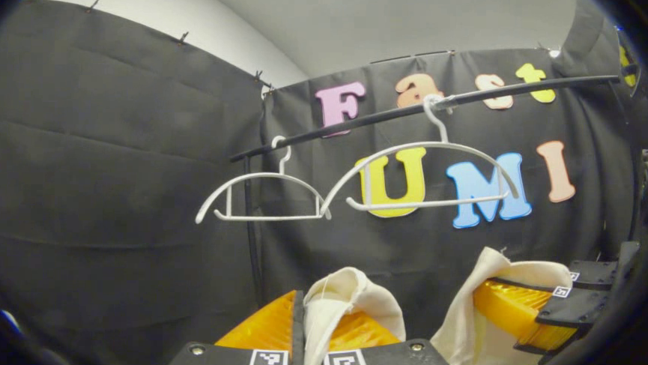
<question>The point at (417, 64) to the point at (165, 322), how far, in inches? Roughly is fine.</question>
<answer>71 inches</answer>
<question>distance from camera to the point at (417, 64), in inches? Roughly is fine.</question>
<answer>44 inches</answer>
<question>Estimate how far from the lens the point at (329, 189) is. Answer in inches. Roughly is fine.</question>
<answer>44 inches</answer>
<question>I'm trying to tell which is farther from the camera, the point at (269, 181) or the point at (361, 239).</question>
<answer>the point at (269, 181)</answer>
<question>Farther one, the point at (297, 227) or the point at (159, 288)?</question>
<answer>the point at (297, 227)</answer>
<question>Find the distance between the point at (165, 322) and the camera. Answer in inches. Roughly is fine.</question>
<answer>23 inches</answer>
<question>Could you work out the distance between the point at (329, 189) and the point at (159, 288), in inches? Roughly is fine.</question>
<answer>35 inches</answer>
